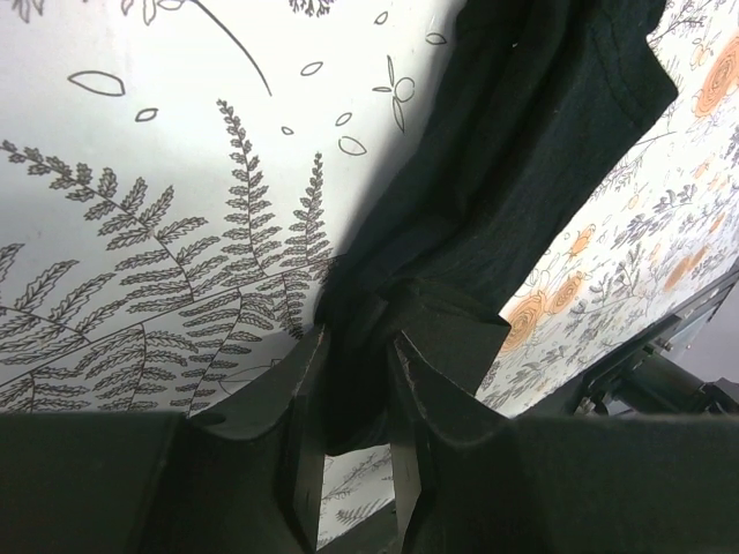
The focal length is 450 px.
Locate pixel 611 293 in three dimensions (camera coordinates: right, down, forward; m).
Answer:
(0.179, 0.009, 0.322)

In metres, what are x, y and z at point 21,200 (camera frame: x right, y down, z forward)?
(-0.062, -0.015, 0.081)

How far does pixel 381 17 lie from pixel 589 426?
10.2 centimetres

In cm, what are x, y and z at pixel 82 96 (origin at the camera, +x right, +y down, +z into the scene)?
(-4.9, -3.3, 7.9)

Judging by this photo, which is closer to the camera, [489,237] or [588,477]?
[588,477]

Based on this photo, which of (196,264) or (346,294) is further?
(346,294)

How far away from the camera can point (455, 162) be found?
0.139 meters

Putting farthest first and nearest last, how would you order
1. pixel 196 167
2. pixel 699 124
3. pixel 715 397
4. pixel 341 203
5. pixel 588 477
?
pixel 715 397
pixel 699 124
pixel 341 203
pixel 196 167
pixel 588 477

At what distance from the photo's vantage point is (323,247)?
0.434 ft

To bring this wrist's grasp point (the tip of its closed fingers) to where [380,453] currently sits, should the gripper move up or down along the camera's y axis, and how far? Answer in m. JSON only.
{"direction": "down", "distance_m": 0.068}

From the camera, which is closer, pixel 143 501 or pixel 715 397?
pixel 143 501

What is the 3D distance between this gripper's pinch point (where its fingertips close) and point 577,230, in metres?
0.146

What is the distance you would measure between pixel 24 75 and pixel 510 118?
4.58 inches

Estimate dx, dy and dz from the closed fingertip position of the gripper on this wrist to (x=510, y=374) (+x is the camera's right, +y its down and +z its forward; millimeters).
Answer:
(95, 40, 133)

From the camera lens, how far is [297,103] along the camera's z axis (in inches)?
4.09

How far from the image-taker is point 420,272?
0.145 metres

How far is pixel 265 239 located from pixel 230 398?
0.146 feet

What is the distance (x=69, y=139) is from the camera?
3.19 inches

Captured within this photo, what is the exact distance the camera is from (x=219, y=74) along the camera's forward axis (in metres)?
0.091

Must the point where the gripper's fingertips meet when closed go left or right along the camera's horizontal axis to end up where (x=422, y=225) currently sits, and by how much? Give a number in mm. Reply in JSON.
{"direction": "right", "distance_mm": 21}

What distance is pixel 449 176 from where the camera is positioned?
0.141m

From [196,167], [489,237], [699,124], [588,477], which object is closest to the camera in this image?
[588,477]

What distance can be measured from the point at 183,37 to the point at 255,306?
0.069m

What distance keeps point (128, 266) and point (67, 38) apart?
0.148ft

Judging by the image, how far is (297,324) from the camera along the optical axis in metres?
0.142

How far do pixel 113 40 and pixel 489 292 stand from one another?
0.143m

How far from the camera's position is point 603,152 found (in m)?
0.164
